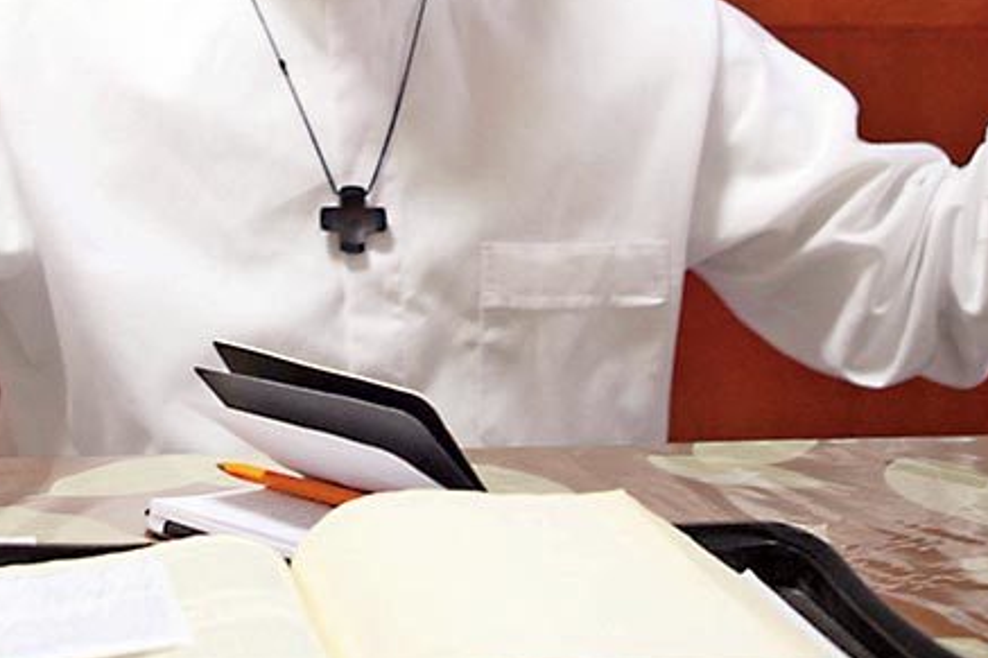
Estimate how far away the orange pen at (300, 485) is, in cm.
114.4
